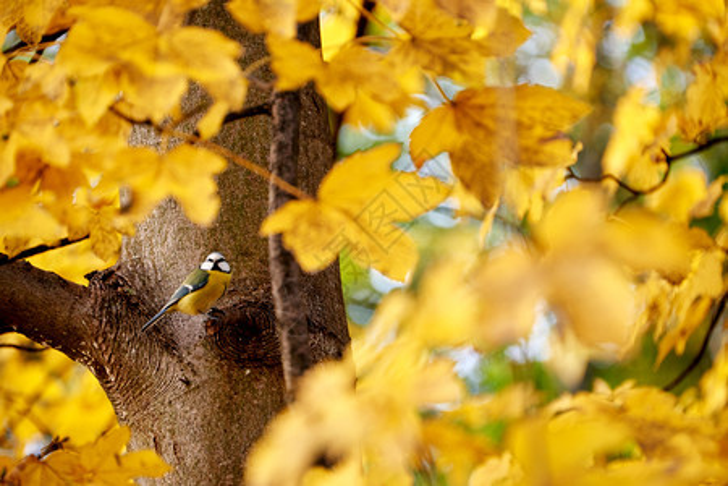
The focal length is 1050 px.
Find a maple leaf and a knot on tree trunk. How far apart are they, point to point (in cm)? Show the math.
Maple leaf: at (359, 214), depth ≈ 82.0 cm
Knot on tree trunk: at (246, 334), depth ≈ 100.4 cm
Gap in the image plane ≈ 15.4 cm
Depth gap = 100.4 - 82.0 = 18.4 cm
Distance = √(gap in the image plane² + depth gap²) = √(15.4² + 18.4²) = 24.0 cm
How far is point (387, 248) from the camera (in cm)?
84.8
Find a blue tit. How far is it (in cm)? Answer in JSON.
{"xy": [198, 289], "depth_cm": 102.9}
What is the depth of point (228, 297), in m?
1.040
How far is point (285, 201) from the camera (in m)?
0.800
